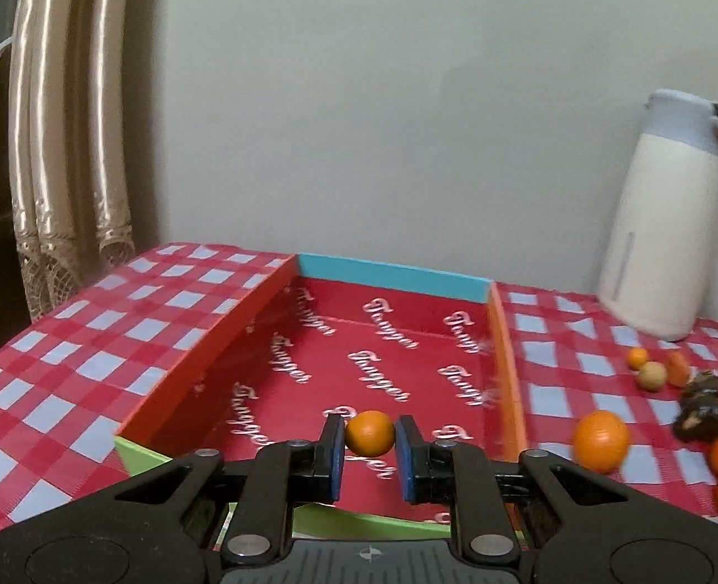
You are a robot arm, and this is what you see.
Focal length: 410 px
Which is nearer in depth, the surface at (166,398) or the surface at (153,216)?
The surface at (166,398)
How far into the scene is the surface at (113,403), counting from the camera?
9.5 inches
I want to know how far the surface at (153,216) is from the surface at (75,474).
20.5 inches
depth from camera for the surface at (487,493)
2.9 inches
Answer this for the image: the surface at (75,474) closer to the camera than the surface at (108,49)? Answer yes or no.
Yes
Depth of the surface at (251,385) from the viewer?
10.7 inches
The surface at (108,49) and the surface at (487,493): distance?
26.2 inches
